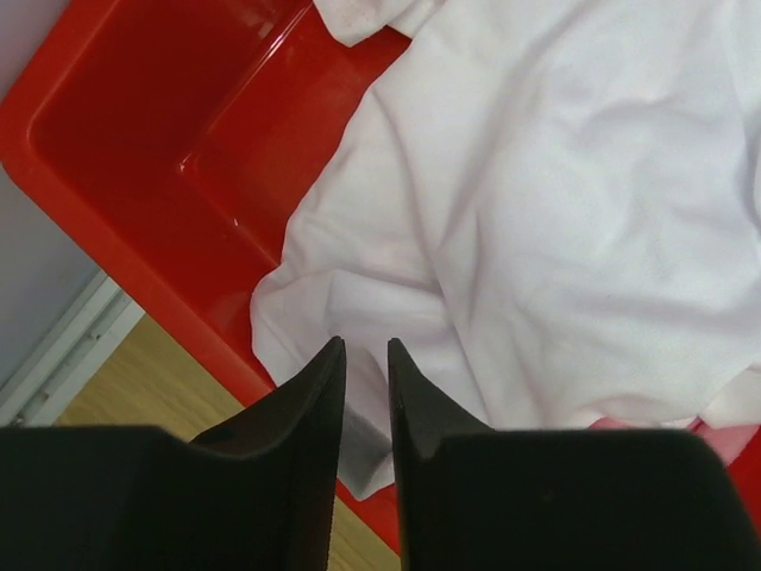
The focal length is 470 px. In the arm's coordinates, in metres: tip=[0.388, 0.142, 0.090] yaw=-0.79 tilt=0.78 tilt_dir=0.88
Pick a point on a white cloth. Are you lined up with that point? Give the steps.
White cloth: pixel (529, 211)
Where the gripper would land if lowered vertically: (378, 327)
Error right in the image ≈ 0.056 m
Error up in the image ≈ 0.045 m
Image right, in the arm's axes = (cos(yaw), sin(yaw)) = (cos(-0.79), sin(-0.79)) = (0.704, -0.710)
Image up, in the arm's axes = (-sin(yaw), cos(yaw)) = (0.710, 0.704)
Move = error right * image right + error up * image up = 0.056 * (0.704, -0.710) + 0.045 * (0.710, 0.704) = (0.071, -0.008) m
Target = tip + move = (0.388, 0.142) + (0.071, -0.008) = (0.459, 0.134) m
Length of the move = sqrt(0.071^2 + (-0.008)^2) = 0.071 m
Lined up (within 0.02 m)? 0.071 >= 0.02, so no
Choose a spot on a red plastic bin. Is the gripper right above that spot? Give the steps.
Red plastic bin: pixel (170, 127)
Where the gripper would land if lowered vertically: (378, 327)
Error right in the image ≈ -0.090 m
Error up in the image ≈ 0.084 m
Image right, in the arm's axes = (cos(yaw), sin(yaw)) = (cos(-0.79), sin(-0.79)) = (0.704, -0.710)
Image up, in the arm's axes = (-sin(yaw), cos(yaw)) = (0.710, 0.704)
Move = error right * image right + error up * image up = -0.090 * (0.704, -0.710) + 0.084 * (0.710, 0.704) = (-0.004, 0.123) m
Target = tip + move = (0.388, 0.142) + (-0.004, 0.123) = (0.384, 0.265) m
Length of the move = sqrt((-0.004)^2 + 0.123^2) = 0.123 m
Lined up (within 0.02 m)? 0.123 >= 0.02, so no
